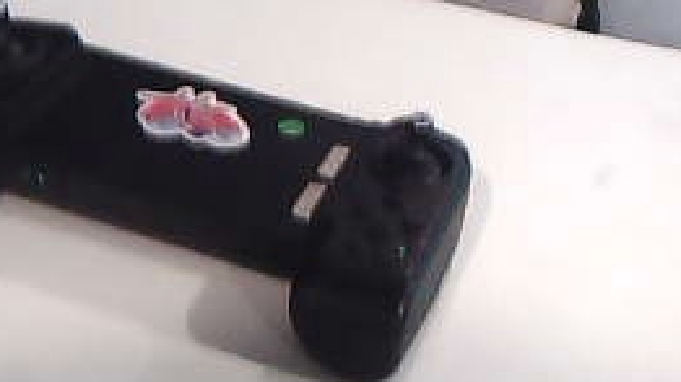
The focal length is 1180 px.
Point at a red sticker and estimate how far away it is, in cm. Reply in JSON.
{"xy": [183, 113], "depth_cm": 45.8}
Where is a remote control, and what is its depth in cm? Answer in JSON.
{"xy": [339, 203], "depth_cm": 40.7}
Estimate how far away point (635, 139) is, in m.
0.51
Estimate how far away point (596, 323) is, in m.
0.42
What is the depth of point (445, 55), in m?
0.55
